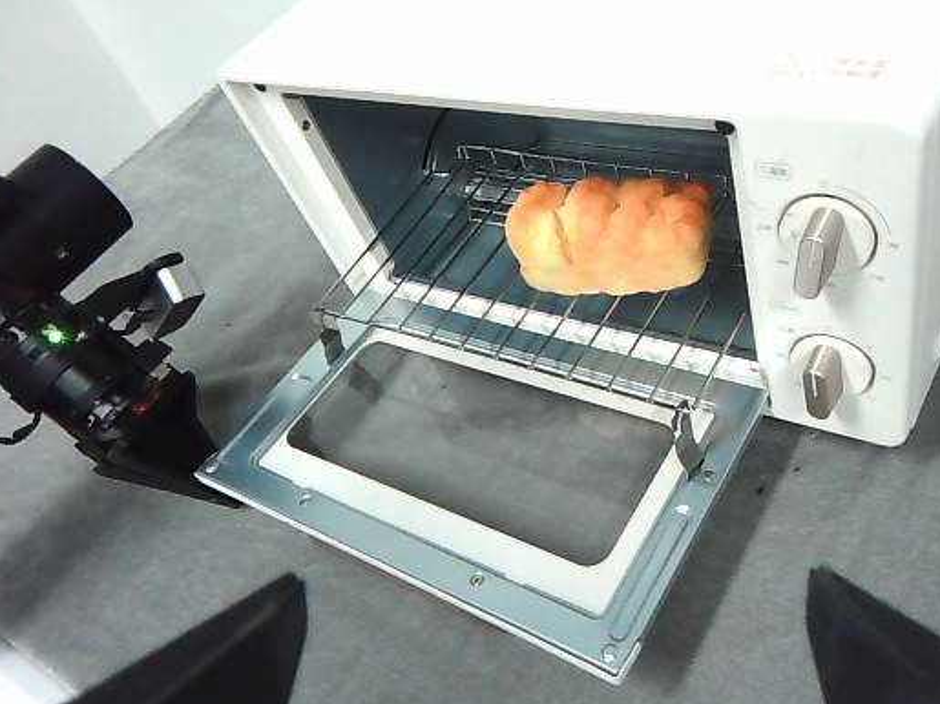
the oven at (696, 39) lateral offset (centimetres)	right: 5.5
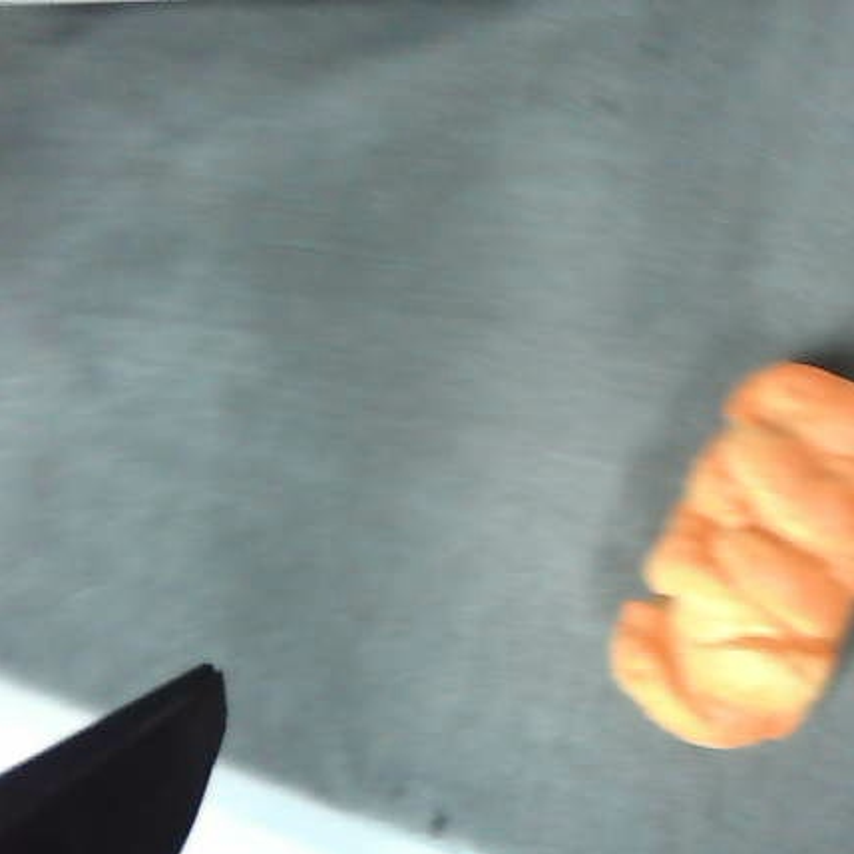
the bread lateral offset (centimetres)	right: 5.7
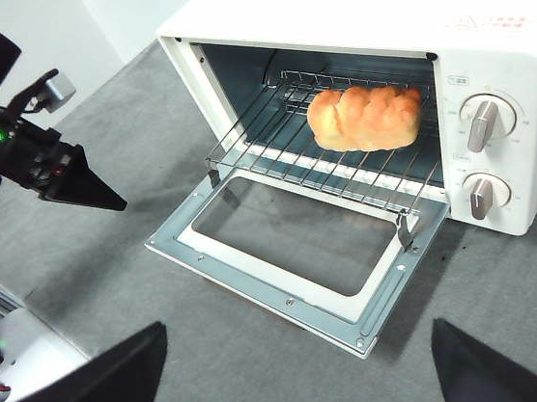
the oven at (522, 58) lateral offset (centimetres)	right: 12.8
